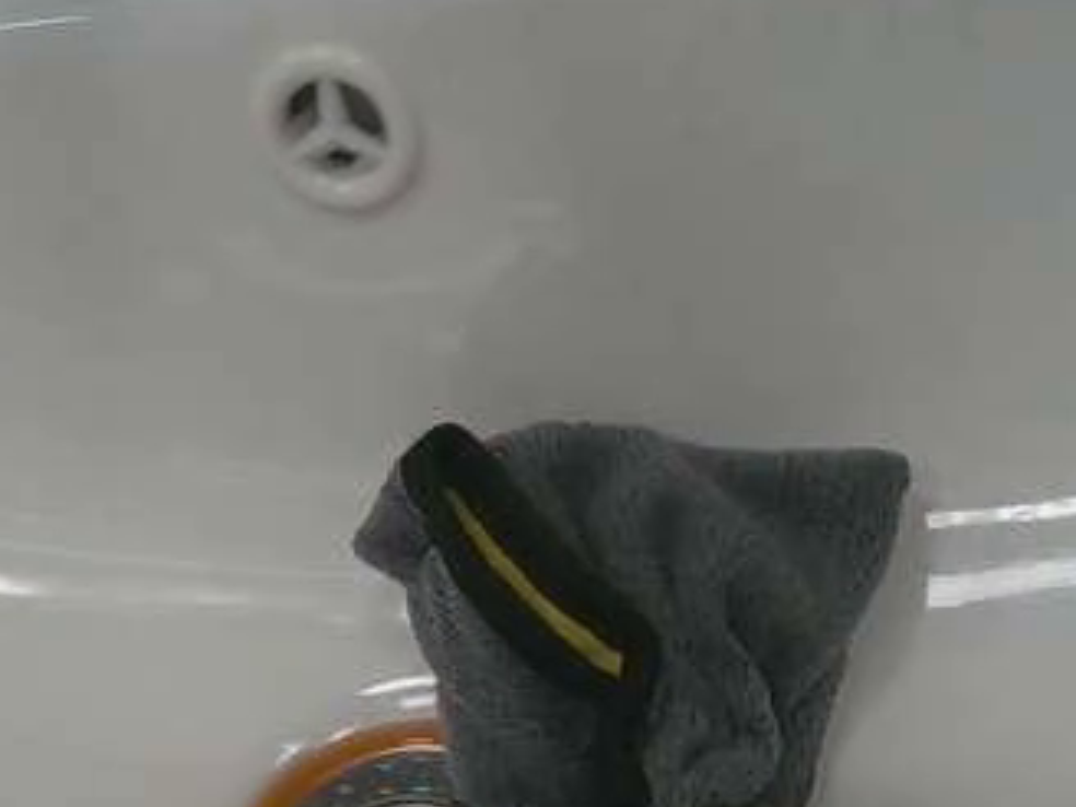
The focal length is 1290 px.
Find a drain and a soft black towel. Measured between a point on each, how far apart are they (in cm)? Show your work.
Drain: pixel (336, 123), depth ≈ 22.0 cm
Soft black towel: pixel (634, 601), depth ≈ 21.2 cm
Difference across the image ≈ 9.6 cm
Depth difference = 22.0 − 21.2 = 0.8 cm
Straight-line distance = √(difference across the image² + depth difference²) = √(9.6² + 0.8²) = 9.6 cm
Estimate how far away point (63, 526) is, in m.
0.284
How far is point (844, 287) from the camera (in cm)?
22.6
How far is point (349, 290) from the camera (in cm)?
23.8
